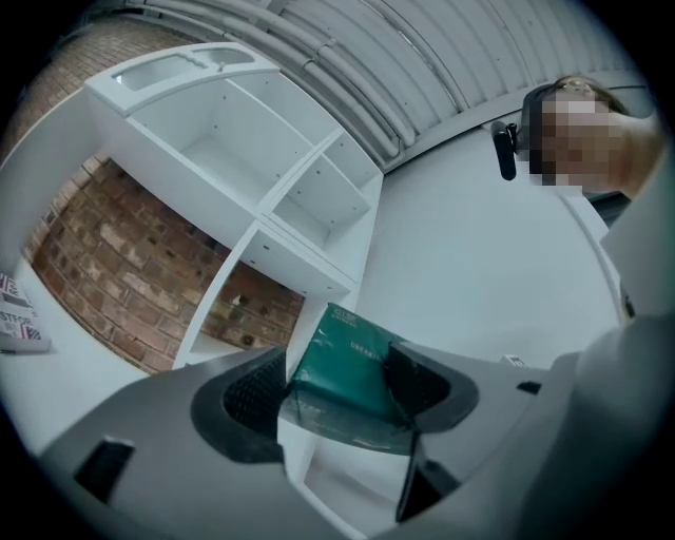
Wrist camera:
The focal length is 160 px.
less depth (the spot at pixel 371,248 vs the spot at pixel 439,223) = The spot at pixel 439,223
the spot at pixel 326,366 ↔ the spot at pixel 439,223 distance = 0.908 metres
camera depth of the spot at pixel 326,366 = 0.076 metres
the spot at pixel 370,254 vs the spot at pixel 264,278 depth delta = 0.456 metres
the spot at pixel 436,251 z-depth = 0.678 metres
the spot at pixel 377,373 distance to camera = 0.083 metres
